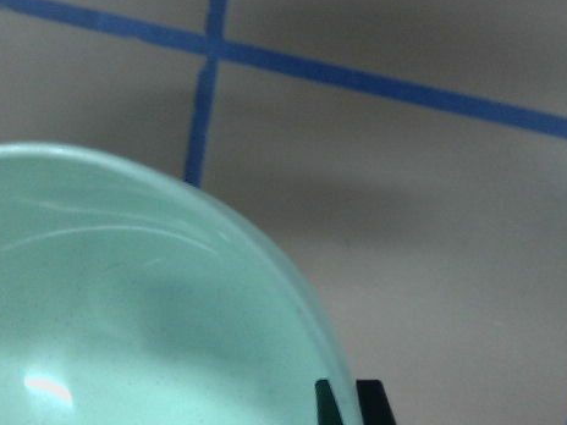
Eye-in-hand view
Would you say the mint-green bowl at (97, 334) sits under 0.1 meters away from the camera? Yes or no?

no

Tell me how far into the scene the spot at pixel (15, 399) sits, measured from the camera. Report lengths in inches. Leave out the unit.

7

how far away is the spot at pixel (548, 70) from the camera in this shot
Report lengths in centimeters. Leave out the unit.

28

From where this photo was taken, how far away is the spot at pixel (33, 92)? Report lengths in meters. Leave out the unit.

0.31

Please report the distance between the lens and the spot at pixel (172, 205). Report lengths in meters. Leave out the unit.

0.18

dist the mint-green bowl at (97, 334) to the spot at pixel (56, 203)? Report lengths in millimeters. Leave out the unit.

45

